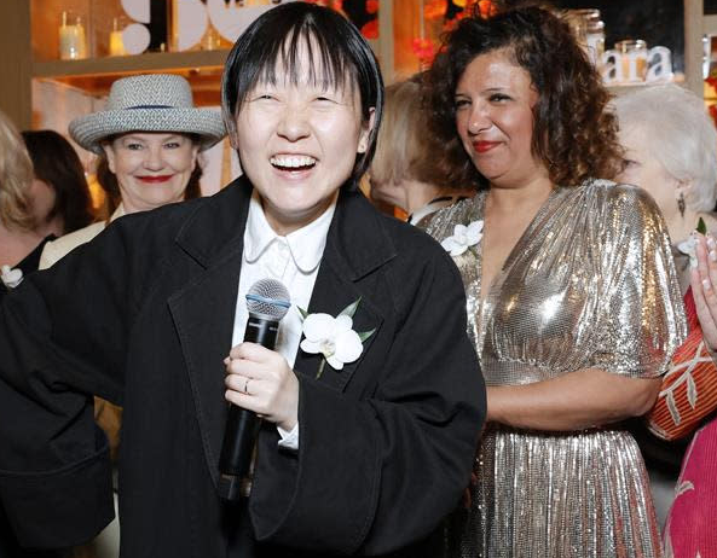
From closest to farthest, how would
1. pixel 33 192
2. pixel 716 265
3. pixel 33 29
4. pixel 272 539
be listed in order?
pixel 272 539 → pixel 716 265 → pixel 33 192 → pixel 33 29

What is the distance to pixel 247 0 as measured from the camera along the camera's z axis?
15.9 feet

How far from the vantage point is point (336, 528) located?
4.52 ft

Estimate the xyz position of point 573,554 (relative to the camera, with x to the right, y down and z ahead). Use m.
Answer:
(0.39, 0.50, 2.13)

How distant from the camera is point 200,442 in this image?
1.52 metres

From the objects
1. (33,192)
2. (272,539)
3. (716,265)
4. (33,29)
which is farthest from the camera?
(33,29)

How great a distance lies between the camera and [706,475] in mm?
2104

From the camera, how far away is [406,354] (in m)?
1.52

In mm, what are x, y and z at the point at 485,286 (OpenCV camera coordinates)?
(244, 15, 2291)

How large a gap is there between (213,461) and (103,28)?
3.94 metres

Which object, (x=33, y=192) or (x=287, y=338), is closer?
(x=287, y=338)

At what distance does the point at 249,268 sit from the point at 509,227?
87 cm

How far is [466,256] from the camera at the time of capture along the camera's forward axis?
2358mm

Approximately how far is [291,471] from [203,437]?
18 cm

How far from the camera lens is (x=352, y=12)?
4.81 meters

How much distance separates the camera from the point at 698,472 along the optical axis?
2.13 m

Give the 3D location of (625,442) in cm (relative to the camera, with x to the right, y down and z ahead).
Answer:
(50, 31, 222)

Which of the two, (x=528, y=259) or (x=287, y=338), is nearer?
(x=287, y=338)

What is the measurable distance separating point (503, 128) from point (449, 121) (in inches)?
7.7

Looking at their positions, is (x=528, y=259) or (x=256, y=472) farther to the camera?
(x=528, y=259)

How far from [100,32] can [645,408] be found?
360 cm

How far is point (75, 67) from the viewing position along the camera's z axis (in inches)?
192

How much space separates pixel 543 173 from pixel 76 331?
109cm
